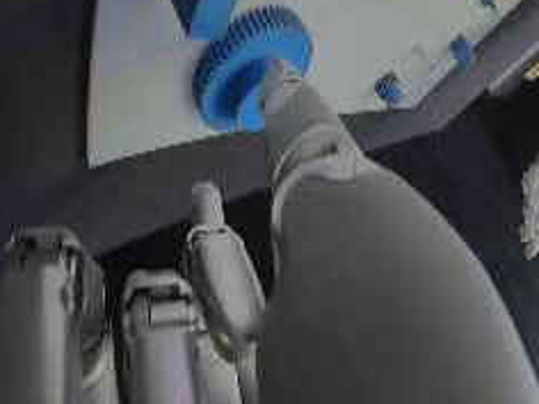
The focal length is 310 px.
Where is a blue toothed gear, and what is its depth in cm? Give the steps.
Location: (231, 71)
Opposite edges: (208, 121), (290, 15)
Span in pixels = √((290 − 208)² + (121 − 15)²) = 134 px
True span ≈ 5.5 cm
Depth = focal length × true span / span in pixels = 310 × 5.5 / 134 = 12.7 cm
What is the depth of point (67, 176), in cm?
13.4
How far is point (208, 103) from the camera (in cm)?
13.4
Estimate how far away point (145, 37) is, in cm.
9.6
